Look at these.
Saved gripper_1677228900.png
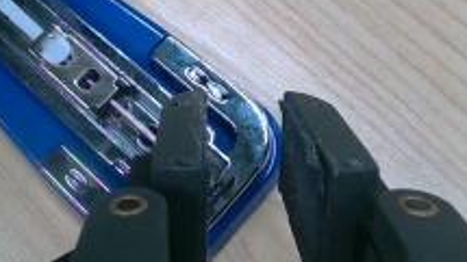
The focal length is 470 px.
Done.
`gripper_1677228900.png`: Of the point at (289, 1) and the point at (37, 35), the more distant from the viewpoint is the point at (289, 1).
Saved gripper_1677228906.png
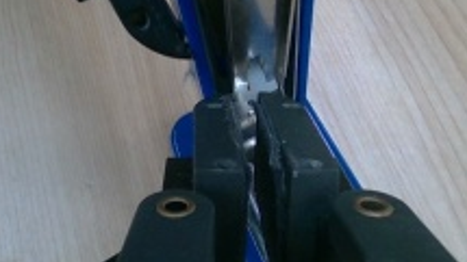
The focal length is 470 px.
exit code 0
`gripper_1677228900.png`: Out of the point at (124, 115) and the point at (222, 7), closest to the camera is the point at (124, 115).
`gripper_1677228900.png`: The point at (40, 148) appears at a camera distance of 0.13 meters.
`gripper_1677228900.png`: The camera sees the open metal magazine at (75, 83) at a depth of 0.13 meters.
